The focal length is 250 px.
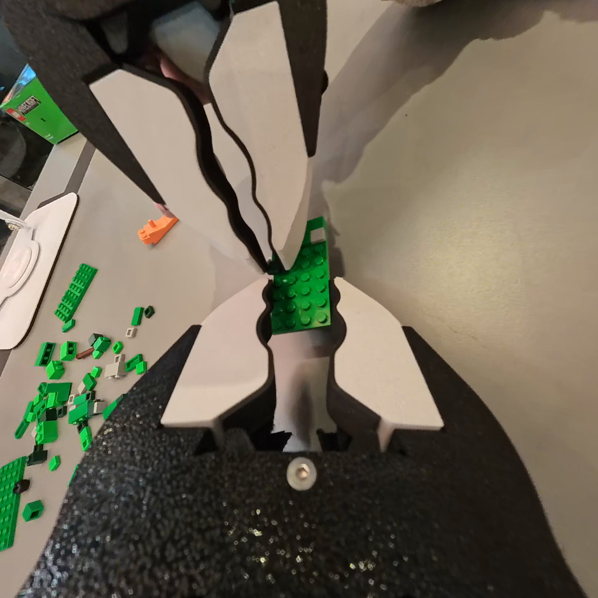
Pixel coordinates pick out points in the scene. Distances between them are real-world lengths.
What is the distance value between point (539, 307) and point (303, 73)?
0.13 m

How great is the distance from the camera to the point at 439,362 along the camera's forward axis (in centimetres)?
7.9

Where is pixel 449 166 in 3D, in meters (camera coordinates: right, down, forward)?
(0.086, -0.076, 0.143)

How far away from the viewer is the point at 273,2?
71 mm

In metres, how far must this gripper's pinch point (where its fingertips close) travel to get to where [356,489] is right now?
0.11

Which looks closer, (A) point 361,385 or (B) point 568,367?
(A) point 361,385

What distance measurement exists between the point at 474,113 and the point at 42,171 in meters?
0.69

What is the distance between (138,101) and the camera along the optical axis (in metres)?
0.08

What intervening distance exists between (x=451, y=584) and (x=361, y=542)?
0.01 m

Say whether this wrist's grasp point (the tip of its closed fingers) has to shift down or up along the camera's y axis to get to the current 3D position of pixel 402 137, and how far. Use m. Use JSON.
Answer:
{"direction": "up", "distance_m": 0.096}

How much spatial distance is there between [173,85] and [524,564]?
0.463 ft

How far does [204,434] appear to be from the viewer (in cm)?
6.0

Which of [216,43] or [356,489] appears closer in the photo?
[356,489]

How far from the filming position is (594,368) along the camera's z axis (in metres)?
0.10

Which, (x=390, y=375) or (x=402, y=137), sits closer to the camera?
(x=390, y=375)

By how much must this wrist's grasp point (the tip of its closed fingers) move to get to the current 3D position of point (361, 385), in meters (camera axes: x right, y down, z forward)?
(0.017, 0.034, -0.072)

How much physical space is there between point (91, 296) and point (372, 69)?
1.092ft

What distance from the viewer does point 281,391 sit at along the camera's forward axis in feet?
0.48

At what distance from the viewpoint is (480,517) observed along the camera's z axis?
0.04 metres

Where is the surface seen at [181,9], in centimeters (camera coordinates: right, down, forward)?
(-3.6, -9.0, 7.8)

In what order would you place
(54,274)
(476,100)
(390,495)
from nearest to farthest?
(390,495), (476,100), (54,274)

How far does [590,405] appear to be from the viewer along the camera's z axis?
0.09 metres

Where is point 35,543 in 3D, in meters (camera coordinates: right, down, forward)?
(-0.198, 0.184, 0.189)

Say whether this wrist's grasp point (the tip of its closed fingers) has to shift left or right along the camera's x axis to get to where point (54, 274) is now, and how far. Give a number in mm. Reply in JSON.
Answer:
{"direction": "left", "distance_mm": 311}

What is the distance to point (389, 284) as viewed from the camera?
13.8 cm

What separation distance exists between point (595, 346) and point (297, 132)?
139 millimetres

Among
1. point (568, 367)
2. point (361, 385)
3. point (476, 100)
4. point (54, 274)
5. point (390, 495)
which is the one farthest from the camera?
point (54, 274)
